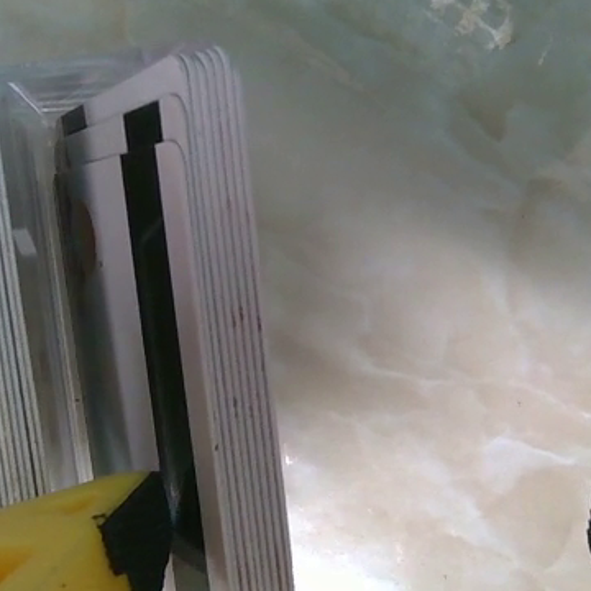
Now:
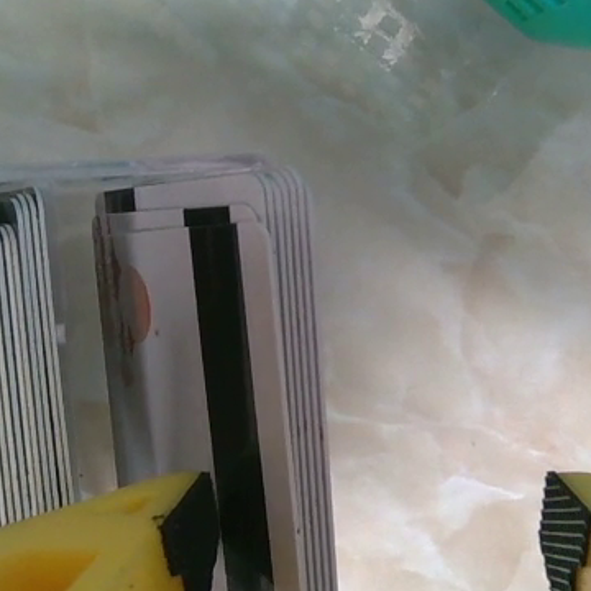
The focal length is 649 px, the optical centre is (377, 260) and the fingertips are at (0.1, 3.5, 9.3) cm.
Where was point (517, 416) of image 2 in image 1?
[568, 375]
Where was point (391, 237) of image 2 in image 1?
[428, 183]
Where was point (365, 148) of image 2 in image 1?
[400, 89]
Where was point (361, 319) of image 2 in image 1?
[399, 269]
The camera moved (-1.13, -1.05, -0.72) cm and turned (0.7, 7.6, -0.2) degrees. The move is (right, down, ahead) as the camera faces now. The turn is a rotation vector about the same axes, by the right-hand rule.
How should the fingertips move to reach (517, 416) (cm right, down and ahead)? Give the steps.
Match in image 1: (568, 375)
Lens distortion: small
With the camera's turn undone = (568, 375) rotated by (-0.7, -7.6, 0.2) degrees = (477, 380)
Disparity in x = 477 - 517 = -40 px
Pixels from centre = 477 - 377 = 100 px
Depth = (focal length · move right - pixels from centre · move ahead) / disparity = (649 · (-1.13) - 100 · (-0.72)) / (-40) = (-733.37 - (-72)) / (-40) = -661.37 / (-40) = 16.5 cm
Right of the camera = (x - centre x) · depth / focal length = (517 - 377) · 16.5 / 649 = 3.6 cm
Down from the camera = (y - centre y) · depth / focal length = (416 - 260) · 16.5 / 649 = 4.0 cm
Offset = (right, down, depth) - fingertips = (3.6, 4.0, 16.5) - (0.1, 3.5, 9.3) = (3.5, 0.5, 7.2) cm
Between the fingers? no
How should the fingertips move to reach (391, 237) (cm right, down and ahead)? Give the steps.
Match in image 1: (428, 183)
Lens distortion: small
With the camera's turn undone = (428, 183) rotated by (-0.7, -7.6, 0.2) degrees = (342, 191)
Disparity in x = 342 - 391 = -49 px
Pixels from centre = 342 - 377 = -35 px
Depth = (focal length · move right - pixels from centre · move ahead) / disparity = (649 · (-1.13) - (-35) · (-0.72)) / (-49) = (-733.37 - 25.2) / (-49) = -758.57 / (-49) = 15.5 cm
Right of the camera = (x - centre x) · depth / focal length = (391 - 377) · 15.5 / 649 = 0.3 cm
Down from the camera = (y - centre y) · depth / focal length = (237 - 260) · 15.5 / 649 = -0.5 cm
Offset = (right, down, depth) - fingertips = (0.3, -0.5, 15.5) - (0.1, 3.5, 9.3) = (0.2, -4.0, 6.2) cm
Between the fingers? no
